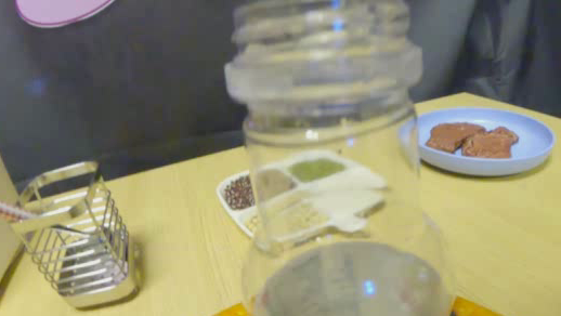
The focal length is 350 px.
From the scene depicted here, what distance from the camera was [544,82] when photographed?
0.834m

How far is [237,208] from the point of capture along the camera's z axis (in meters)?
0.367

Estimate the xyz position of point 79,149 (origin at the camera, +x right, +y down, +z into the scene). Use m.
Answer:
(-0.372, -0.017, 0.575)

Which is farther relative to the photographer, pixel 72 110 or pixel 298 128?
pixel 72 110

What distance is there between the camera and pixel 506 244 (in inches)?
10.88

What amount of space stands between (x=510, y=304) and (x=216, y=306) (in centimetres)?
23.2

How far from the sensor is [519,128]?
0.500m

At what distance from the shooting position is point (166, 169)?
52.3 cm

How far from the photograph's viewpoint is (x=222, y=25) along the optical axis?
58.4 cm

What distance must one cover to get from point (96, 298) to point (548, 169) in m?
0.571

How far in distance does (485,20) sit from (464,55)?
0.494ft

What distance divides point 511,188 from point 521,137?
168mm

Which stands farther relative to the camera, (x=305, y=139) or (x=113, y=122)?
(x=113, y=122)

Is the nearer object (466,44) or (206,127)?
(206,127)

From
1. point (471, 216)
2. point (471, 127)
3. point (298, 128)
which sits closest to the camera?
point (298, 128)

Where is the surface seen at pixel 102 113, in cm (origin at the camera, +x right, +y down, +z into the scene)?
(-32.0, -8.8, 57.0)

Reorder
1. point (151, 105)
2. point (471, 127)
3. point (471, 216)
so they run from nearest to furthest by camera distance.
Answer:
point (471, 216)
point (471, 127)
point (151, 105)

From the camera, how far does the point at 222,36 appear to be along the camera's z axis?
0.591 m

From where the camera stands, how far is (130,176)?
20.09 inches

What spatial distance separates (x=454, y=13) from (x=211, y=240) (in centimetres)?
80.2

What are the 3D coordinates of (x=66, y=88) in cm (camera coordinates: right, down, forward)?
(-38.6, -13.6, 53.3)

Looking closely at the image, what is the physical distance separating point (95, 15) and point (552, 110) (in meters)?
1.185

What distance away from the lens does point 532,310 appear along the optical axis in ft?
0.643
